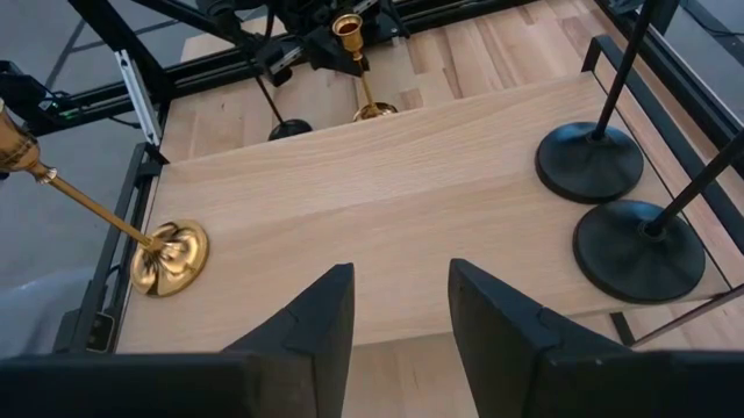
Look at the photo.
Prompt: In this wrist-cam shot, is the brass holder @ [171, 253] right of the fingers? Yes or no?
Response: No

Prompt: Give me the range from the camera to the brass holder @ [171, 253].
Response: About 29.3 cm

Prompt: How far to the side of the end effector does the black holder @ [639, 250] lie?
Response: Right: 15.2 cm

Prompt: Forward gap along the tool axis between gripper tips and the black holder @ [639, 250]?
Response: About 10.6 cm

